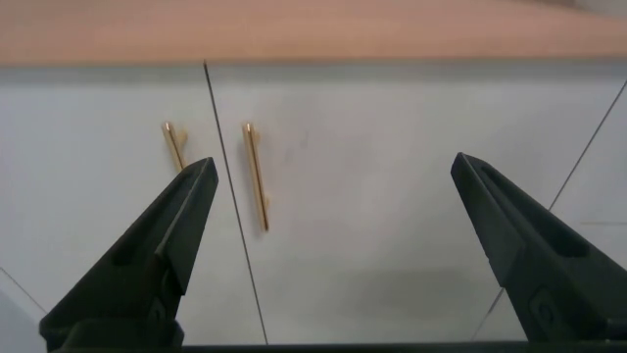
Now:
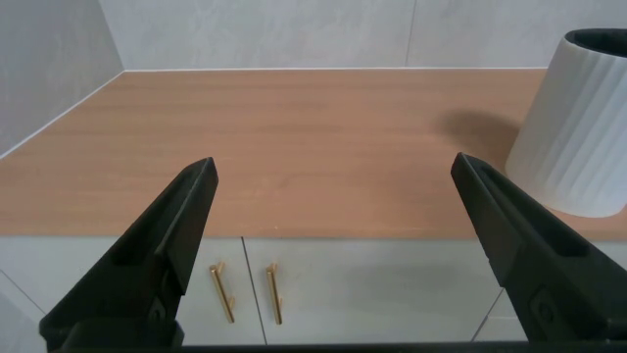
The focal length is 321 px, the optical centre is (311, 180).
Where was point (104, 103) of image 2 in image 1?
out of view
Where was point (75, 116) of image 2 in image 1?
out of view
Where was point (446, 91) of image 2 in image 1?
out of view
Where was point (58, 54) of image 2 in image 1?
out of view
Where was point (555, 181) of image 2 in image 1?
out of view
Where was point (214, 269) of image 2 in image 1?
[168, 127]
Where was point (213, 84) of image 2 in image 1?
out of view
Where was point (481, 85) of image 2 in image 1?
out of view
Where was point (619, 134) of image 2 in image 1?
out of view
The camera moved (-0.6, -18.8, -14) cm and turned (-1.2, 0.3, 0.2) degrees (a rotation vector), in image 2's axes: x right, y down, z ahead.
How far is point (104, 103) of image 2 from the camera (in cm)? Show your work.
Match in image 1: out of view, so can't triangulate
Estimated depth: about 71.9 cm
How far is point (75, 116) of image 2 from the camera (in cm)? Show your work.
Match in image 1: out of view, so can't triangulate
Estimated depth: about 67.1 cm
